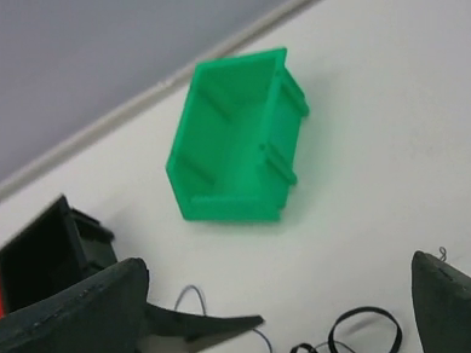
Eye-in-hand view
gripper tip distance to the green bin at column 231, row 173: 16.9 in
